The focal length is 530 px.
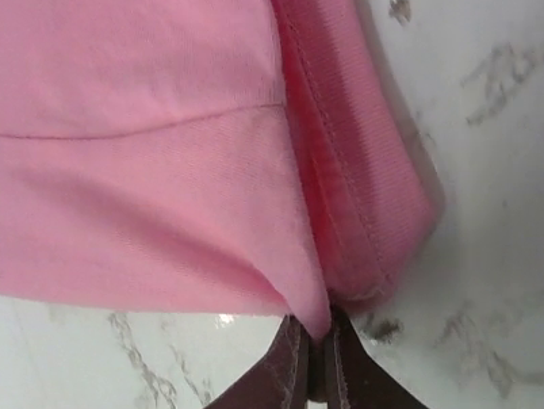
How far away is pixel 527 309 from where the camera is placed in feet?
0.404

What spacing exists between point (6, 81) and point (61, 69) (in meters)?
0.026

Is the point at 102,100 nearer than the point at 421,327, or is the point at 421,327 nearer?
the point at 421,327

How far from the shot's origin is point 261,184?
0.482 ft

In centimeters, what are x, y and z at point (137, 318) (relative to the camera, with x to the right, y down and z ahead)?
(-4.8, 4.1, 19.3)

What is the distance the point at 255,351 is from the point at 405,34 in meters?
0.105

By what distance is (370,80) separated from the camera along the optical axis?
0.128 meters

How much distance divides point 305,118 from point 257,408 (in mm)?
78

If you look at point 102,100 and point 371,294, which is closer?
point 371,294

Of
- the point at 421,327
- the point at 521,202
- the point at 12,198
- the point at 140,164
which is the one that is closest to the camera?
the point at 521,202

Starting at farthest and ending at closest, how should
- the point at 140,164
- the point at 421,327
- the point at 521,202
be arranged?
the point at 140,164
the point at 421,327
the point at 521,202

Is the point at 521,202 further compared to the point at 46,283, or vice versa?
the point at 46,283

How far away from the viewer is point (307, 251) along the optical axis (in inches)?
5.70

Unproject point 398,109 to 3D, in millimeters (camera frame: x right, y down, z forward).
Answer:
(30, -23, 127)

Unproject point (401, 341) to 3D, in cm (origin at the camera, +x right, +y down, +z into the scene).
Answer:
(3.6, 3.8, 14.3)

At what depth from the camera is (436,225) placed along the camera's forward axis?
0.424 ft

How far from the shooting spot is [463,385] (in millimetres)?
137

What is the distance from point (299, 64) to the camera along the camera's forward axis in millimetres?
133

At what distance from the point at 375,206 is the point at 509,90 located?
4.2 cm

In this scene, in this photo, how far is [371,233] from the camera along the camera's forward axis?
0.446 feet

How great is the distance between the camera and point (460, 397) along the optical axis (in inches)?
5.44

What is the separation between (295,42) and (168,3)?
0.129ft

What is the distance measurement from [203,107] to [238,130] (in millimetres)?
12
